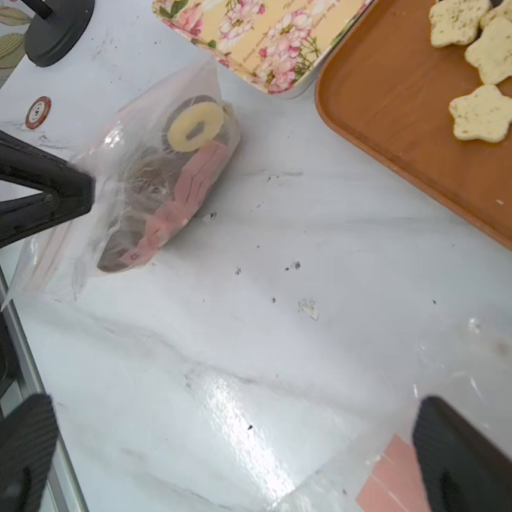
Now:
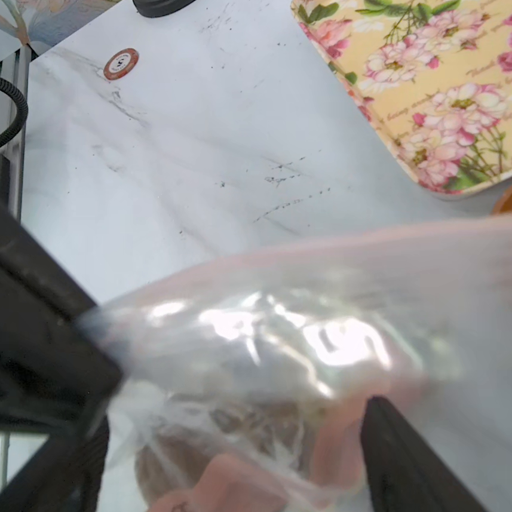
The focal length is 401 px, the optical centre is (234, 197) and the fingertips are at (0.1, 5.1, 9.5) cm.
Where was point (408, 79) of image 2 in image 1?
[249, 28]
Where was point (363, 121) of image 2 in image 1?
[225, 70]
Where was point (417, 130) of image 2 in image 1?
[264, 60]
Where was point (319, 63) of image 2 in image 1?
[186, 44]
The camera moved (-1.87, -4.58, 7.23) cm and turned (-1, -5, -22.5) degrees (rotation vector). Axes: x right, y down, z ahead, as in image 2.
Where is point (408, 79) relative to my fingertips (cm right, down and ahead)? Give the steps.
Same point in image 1: (249, 28)
Lens distortion: small, but non-square pixels can throw off triangulation
Depth ≈ 24.7 cm
Right of the camera ≈ 10.8 cm
Down from the camera ≈ -6.7 cm
From the fingertips = (right, down, depth) − fingertips = (10.8, -6.7, 24.7) − (0.1, 5.1, 9.5) = (10.7, -11.8, 15.2) cm
Between the fingers? no
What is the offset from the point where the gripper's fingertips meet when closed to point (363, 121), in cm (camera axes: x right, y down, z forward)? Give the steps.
Same point in image 1: (225, 70)
Lens distortion: small, but non-square pixels can throw off triangulation
Depth ≈ 24.8 cm
Right of the camera ≈ 8.0 cm
Down from the camera ≈ -4.4 cm
From the fingertips = (right, down, depth) − fingertips = (8.0, -4.4, 24.8) − (0.1, 5.1, 9.5) = (7.9, -9.5, 15.3) cm
Between the fingers? no
